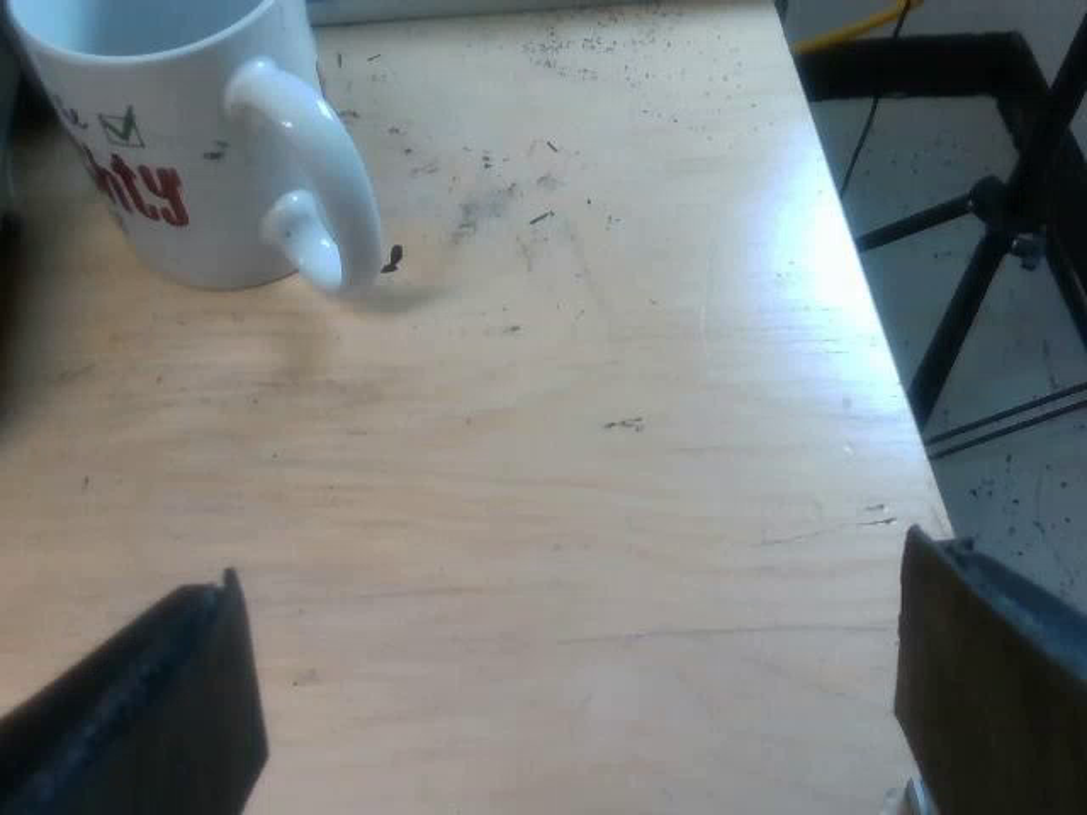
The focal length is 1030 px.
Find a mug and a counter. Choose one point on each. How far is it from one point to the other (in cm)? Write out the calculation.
Mug: at (153, 153), depth ~ 30.1 cm
Counter: at (597, 423), depth ~ 32.4 cm
Offset across the image ~ 15.0 cm
Depth offset = 32.4 - 30.1 = 2.3 cm
Distance = sqrt(offset across the image**2 + depth offset**2) = sqrt(15.0**2 + 2.3**2) = 15.2 cm
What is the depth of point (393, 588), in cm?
29.4
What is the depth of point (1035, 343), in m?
1.28
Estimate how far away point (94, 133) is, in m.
0.30
